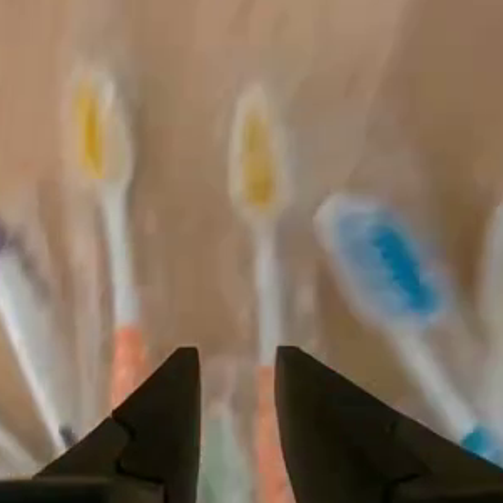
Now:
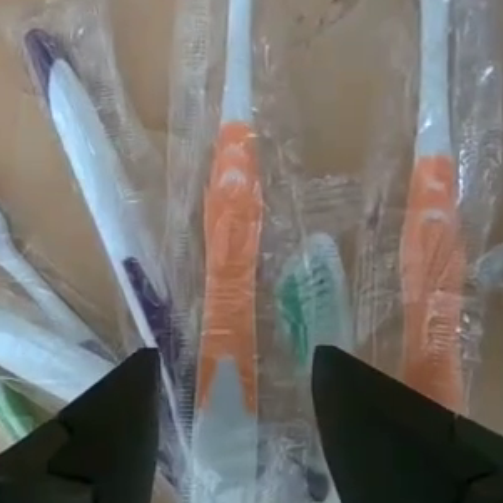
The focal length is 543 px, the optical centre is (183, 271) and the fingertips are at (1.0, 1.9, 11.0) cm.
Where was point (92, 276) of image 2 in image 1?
[31, 434]
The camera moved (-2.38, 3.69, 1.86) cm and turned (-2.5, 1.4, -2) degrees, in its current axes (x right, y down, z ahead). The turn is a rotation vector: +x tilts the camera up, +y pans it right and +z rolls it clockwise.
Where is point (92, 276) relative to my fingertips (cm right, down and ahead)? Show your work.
In image 1: (31, 434)
Lens distortion: small
With the camera's turn undone = (31, 434) rotated by (2.5, -1.4, 2) degrees = (13, 404)
Disparity in y = 404 - 276 = 128 px
Pixels from centre = 404 - 271 = 133 px
Depth = (focal length × move down - pixels from centre × move ahead) / disparity = (543 × 3.69 - 133 × 1.86) / 128 = (2003.67 - 247.38) / 128 = 1756.29 / 128 = 13.7 cm
Right of the camera = (x - centre x) × depth / focal length = (92 - 183) × 13.7 / 543 = -2.3 cm
Down from the camera = (y - centre y) × depth / focal length = (276 - 271) × 13.7 / 543 = 0.1 cm
Offset = (right, down, depth) - fingertips = (-2.3, 0.1, 13.7) - (1.0, 1.9, 11.0) = (-3.3, -1.8, 2.7) cm
Would closing now pinch that exact spot? no
